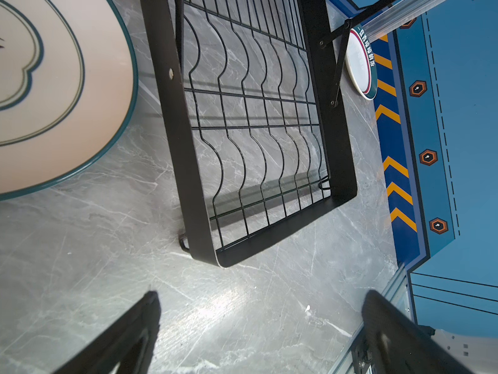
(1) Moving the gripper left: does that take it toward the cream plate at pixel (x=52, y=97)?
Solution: Yes
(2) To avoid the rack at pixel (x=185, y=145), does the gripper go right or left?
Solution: Right
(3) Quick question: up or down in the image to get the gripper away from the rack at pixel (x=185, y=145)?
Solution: Down
